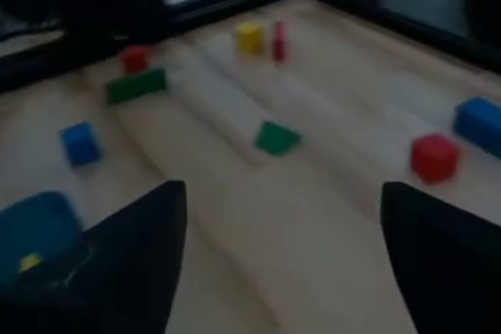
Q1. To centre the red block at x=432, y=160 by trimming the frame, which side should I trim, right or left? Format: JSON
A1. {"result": "left"}

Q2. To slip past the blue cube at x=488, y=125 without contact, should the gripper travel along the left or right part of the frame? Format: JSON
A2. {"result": "left"}

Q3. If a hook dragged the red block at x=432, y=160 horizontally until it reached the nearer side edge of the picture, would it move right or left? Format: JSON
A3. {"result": "right"}

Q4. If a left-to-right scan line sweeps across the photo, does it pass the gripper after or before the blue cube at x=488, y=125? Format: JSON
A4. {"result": "before"}

